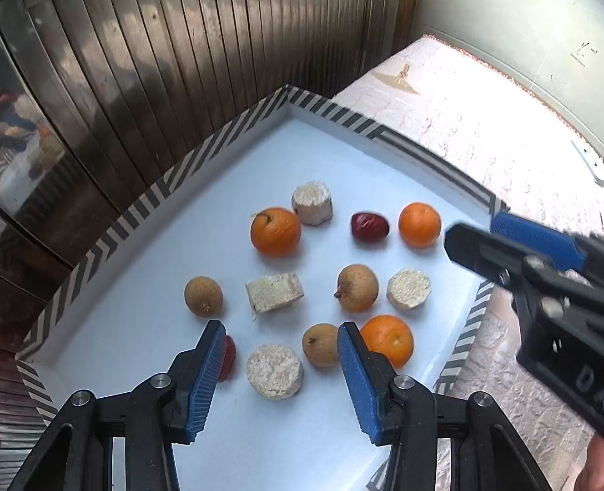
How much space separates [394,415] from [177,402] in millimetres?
62

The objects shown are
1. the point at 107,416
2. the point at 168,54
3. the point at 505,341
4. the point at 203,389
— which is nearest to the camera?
the point at 107,416

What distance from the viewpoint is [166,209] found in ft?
0.64

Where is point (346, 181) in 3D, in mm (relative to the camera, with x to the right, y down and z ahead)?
(37, -52, 224)

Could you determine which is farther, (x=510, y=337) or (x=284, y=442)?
(x=510, y=337)

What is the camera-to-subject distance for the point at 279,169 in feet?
0.75

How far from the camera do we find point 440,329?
0.17 meters

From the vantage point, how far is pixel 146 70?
187mm

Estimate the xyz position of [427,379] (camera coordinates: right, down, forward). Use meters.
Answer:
(0.082, 0.083, 0.152)

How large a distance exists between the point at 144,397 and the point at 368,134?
0.780 ft

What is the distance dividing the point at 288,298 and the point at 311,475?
110mm

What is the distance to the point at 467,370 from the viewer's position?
15.6 cm

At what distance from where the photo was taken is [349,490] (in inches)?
4.66

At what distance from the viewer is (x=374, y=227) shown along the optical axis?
18.6 centimetres

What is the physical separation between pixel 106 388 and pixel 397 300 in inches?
8.10

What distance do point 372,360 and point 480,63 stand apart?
65.4 cm

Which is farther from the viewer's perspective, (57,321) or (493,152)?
(493,152)

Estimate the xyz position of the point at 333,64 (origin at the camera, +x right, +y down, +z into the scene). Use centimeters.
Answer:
(6.9, -36.3, 47.6)

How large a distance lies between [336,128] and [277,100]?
0.06 meters

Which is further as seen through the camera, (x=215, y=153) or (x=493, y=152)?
(x=493, y=152)

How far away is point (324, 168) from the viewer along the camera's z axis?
230 millimetres

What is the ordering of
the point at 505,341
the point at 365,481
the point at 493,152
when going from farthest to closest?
the point at 493,152
the point at 505,341
the point at 365,481

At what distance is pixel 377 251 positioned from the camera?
0.20 metres
